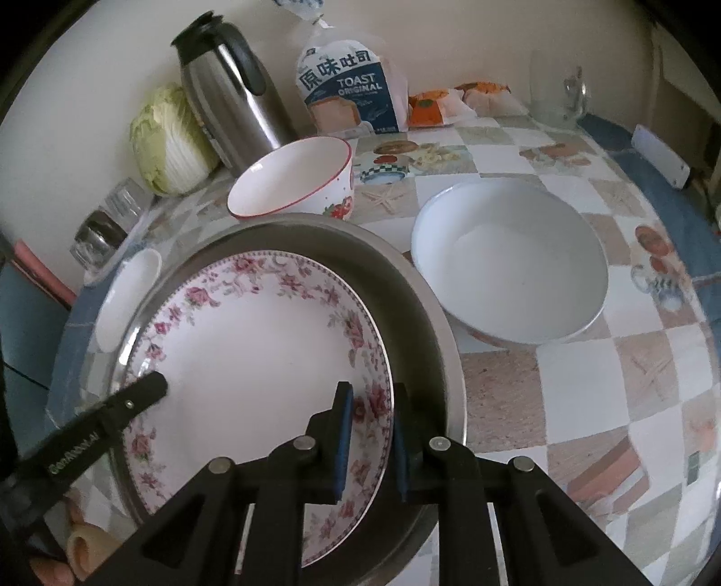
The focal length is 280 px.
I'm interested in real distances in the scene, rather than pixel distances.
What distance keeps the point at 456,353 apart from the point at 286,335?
97 mm

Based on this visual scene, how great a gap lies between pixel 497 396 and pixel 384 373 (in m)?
0.081

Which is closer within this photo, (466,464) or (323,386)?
(466,464)

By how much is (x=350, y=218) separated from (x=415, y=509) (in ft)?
0.751

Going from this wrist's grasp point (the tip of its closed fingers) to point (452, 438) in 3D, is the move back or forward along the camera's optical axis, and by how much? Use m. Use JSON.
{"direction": "back", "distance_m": 0.036}

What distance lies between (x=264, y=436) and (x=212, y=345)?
74mm

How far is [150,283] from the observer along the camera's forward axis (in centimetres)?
24.2

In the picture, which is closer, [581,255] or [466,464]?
[466,464]

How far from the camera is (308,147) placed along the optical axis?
0.226 meters

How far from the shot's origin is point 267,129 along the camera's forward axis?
0.315 m

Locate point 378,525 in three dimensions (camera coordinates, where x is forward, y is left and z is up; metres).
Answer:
(0.087, -0.005, -0.082)

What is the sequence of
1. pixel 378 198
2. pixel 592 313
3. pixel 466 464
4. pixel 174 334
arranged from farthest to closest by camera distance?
pixel 378 198 → pixel 174 334 → pixel 592 313 → pixel 466 464

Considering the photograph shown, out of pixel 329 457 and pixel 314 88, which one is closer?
pixel 329 457

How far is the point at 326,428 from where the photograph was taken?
0.287 feet

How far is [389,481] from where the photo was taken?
0.309ft

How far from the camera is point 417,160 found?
0.267 m

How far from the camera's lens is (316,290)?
150 millimetres

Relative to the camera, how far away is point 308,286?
0.153 m

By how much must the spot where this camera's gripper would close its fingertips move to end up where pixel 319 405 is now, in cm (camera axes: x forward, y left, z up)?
(0.7, 2.5, -0.9)

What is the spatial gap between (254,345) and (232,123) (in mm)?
336

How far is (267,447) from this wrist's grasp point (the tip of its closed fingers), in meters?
0.068

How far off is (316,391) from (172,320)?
11.8cm

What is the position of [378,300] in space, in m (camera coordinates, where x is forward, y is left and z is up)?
(0.133, -0.006, 0.008)

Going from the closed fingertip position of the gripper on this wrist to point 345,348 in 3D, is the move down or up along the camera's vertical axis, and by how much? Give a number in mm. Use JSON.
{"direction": "up", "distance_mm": 21}

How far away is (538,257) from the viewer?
0.482 feet

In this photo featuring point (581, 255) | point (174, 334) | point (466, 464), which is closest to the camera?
point (466, 464)

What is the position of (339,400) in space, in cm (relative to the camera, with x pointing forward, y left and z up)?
(10.2, 1.0, -3.2)
